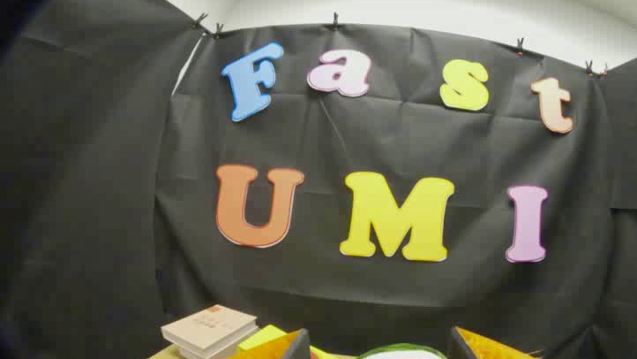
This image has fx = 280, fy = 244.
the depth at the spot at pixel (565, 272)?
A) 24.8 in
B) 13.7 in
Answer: A)
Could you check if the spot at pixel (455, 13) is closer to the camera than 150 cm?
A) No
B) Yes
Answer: B)
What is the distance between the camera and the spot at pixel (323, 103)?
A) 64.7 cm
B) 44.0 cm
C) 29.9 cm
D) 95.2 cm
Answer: D)
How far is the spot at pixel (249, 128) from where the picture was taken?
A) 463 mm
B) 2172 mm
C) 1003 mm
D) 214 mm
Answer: C)
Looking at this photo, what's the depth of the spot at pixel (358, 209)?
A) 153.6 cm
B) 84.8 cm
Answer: B)
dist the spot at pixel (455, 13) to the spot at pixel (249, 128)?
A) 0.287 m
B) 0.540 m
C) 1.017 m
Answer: C)
